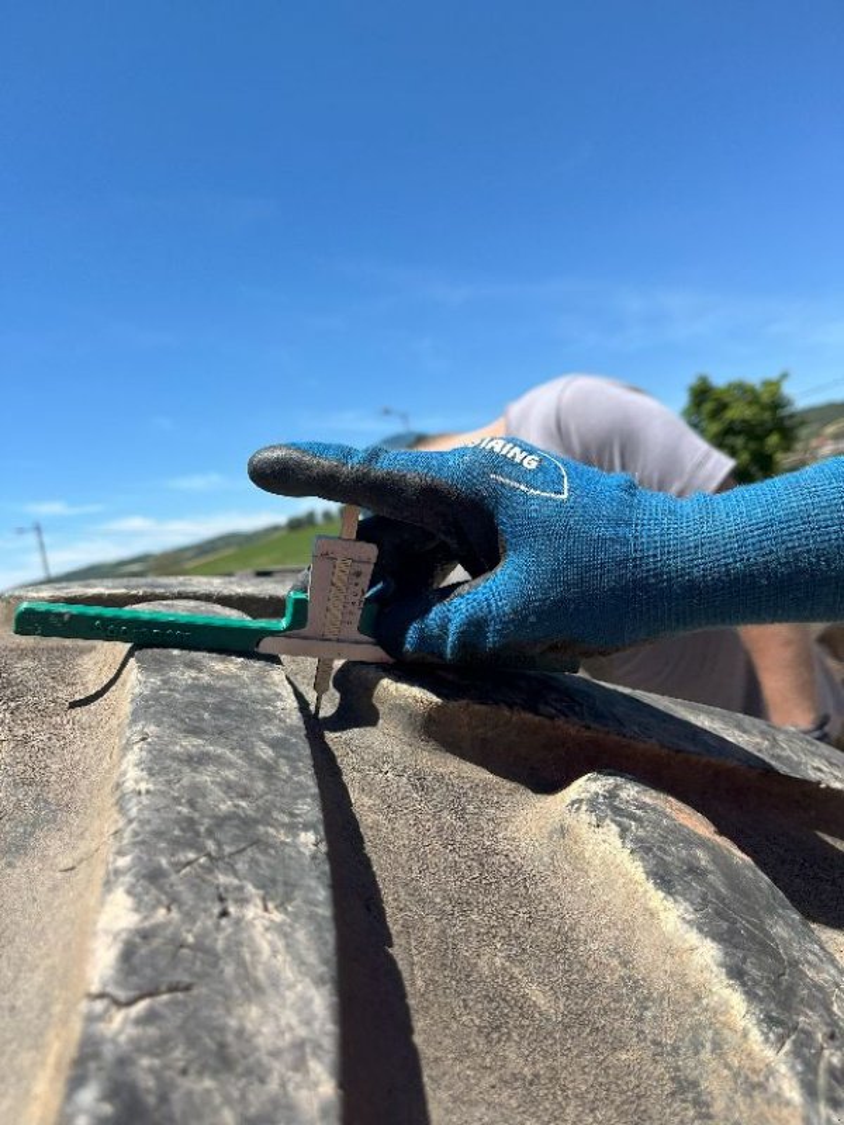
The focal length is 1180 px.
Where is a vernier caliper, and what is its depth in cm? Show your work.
Pixel: (290, 636)
Opposite edges: (14, 630), (374, 608)
Span in pixels = sqrt((374 - 14)**2 + (630 - 608)**2) = 361 px
True span ~ 15.4 cm
Distance from the camera = focal length * true span / span in pixels = 1180 * 15.4 / 361 = 50.3 cm
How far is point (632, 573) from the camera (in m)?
0.483
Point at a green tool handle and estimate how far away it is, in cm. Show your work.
Pixel: (158, 626)
Opposite edges: (14, 623), (301, 626)
Span in pixels = sqrt((301 - 14)**2 + (626 - 623)**2) = 287 px
True span ~ 12.0 cm
Distance from the camera = focal length * true span / span in pixels = 1180 * 12.0 / 287 = 49.3 cm
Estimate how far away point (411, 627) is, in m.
0.514
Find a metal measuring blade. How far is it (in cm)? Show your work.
Pixel: (334, 606)
Opposite edges: (314, 713), (356, 508)
Span in pixels = sqrt((356 - 314)**2 + (713 - 508)**2) = 209 px
True span ~ 9.1 cm
Distance from the camera = focal length * true span / span in pixels = 1180 * 9.1 / 209 = 51.4 cm
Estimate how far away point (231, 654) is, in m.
0.497
